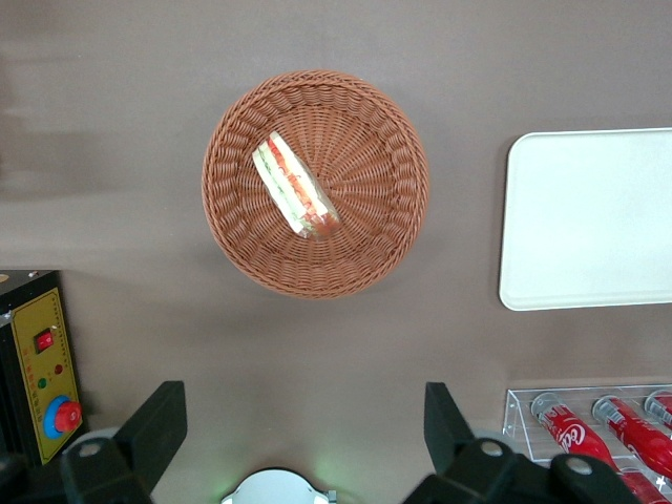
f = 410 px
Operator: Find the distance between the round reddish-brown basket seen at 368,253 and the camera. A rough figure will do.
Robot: Approx. 58 centimetres
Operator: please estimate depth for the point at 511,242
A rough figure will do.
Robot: Approx. 61 centimetres
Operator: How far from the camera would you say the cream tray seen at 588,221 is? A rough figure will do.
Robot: Approx. 60 centimetres
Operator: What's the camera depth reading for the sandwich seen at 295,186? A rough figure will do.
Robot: Approx. 48 centimetres
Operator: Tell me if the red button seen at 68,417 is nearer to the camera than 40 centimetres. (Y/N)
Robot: N
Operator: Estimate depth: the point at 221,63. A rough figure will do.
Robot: Approx. 53 centimetres
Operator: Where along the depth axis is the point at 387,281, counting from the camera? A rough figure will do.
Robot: Approx. 62 centimetres
